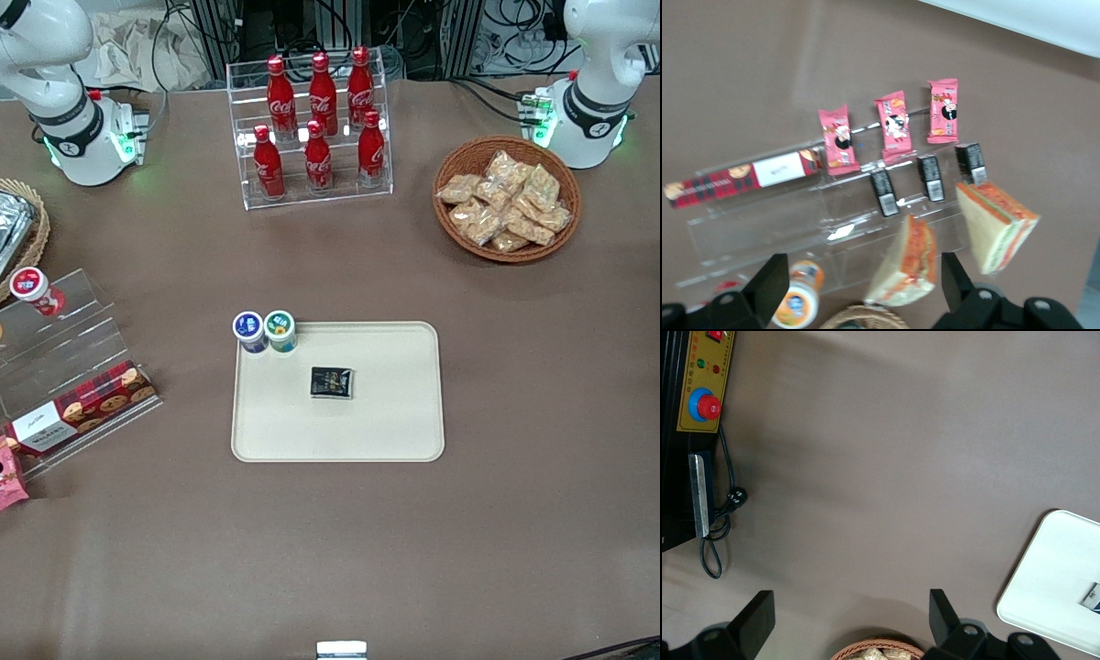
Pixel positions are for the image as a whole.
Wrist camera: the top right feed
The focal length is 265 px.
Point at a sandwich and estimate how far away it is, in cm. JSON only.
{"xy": [909, 267], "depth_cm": 31.5}
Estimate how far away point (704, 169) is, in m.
0.524
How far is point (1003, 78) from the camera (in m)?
0.559
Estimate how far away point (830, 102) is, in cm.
53.5
